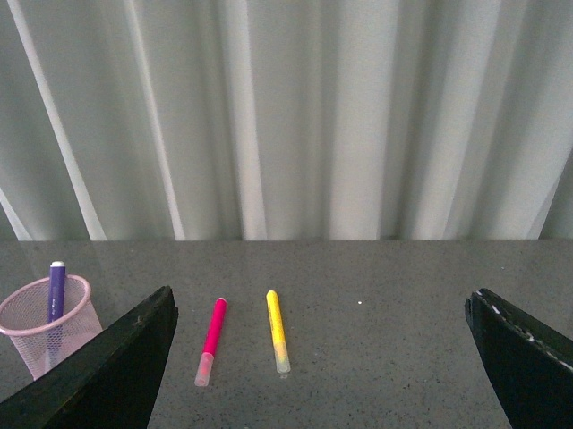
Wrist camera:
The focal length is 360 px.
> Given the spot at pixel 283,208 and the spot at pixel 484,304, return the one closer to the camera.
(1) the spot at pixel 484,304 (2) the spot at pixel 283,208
1
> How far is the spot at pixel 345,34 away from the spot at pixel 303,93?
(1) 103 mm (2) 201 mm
1
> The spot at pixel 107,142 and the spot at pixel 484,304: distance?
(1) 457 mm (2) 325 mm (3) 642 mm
3
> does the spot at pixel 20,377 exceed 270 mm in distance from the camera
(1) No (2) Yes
2
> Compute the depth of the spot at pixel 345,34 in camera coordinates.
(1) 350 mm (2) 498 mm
2
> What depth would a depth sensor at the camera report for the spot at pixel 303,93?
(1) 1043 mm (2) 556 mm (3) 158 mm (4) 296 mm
2
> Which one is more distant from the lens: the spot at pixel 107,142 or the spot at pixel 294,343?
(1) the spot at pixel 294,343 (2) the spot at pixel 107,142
2
